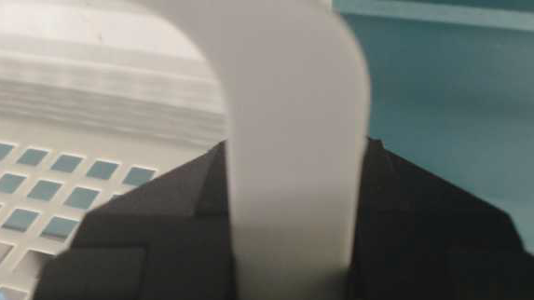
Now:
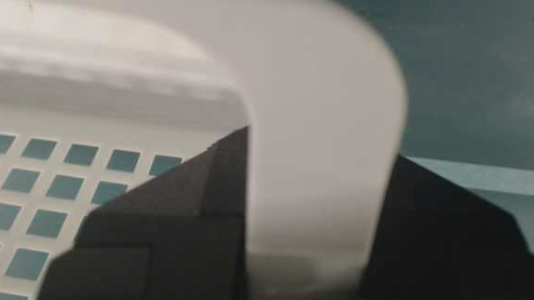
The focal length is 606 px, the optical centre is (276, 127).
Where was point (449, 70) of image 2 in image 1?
out of view
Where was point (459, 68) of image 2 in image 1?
out of view
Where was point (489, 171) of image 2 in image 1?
[484, 19]
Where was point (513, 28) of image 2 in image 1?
out of view
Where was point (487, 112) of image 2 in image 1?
out of view
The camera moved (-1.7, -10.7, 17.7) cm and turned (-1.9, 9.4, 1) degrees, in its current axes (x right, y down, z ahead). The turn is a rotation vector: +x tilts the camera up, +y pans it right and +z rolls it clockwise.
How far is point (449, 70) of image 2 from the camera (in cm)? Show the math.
In image 1: out of view, so can't triangulate
Depth by eye ≈ 22.6 cm
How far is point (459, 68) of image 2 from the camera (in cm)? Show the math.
In image 1: out of view, so can't triangulate
Depth by eye ≈ 22.5 cm
